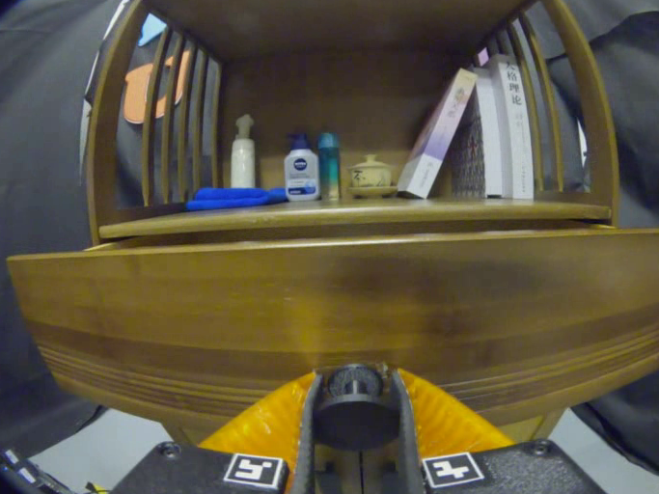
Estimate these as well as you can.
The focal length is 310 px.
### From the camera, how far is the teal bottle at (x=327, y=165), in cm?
Approximately 55.7 cm.

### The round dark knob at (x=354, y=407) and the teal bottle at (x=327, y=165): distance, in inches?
It comes to 20.3 in.

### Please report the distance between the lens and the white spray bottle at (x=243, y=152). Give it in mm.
544 mm.

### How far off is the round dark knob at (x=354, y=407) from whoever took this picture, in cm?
I'd say 10.1 cm.

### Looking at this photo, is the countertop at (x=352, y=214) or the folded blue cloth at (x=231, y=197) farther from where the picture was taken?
The folded blue cloth, it's more distant.

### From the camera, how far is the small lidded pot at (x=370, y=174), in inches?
Looks like 19.5 in.

